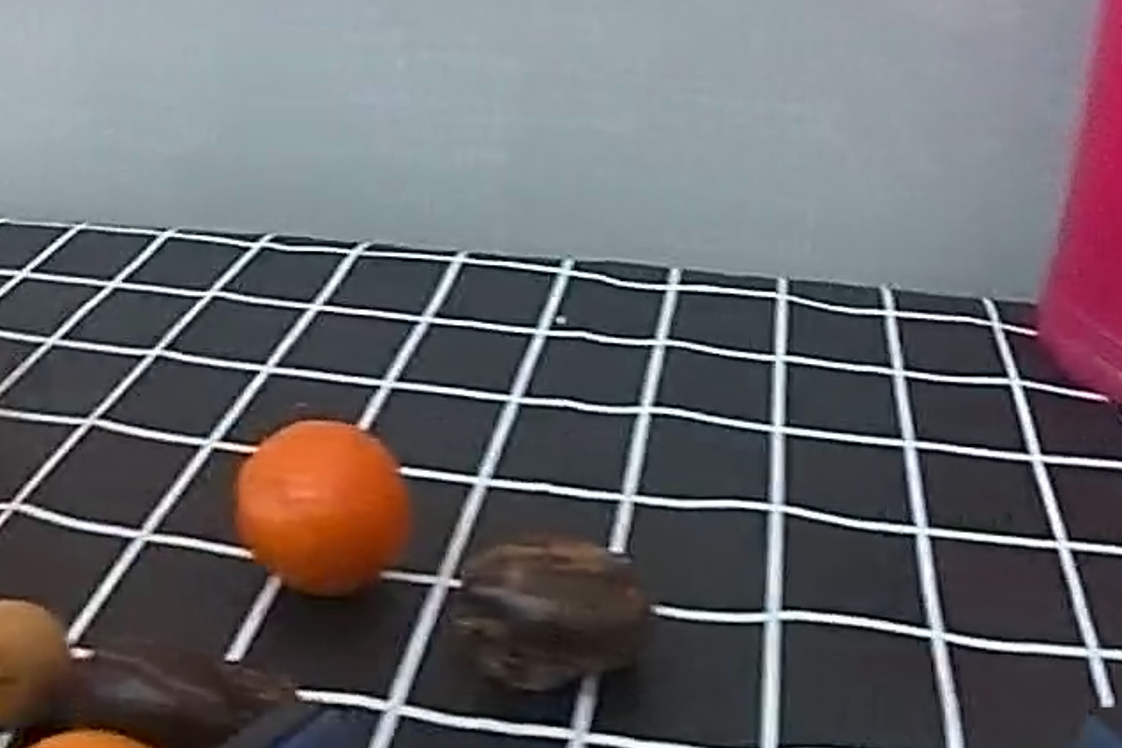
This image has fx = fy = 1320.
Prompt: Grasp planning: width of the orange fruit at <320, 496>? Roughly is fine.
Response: around 4 cm

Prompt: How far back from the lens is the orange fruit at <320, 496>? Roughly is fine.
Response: around 28 cm

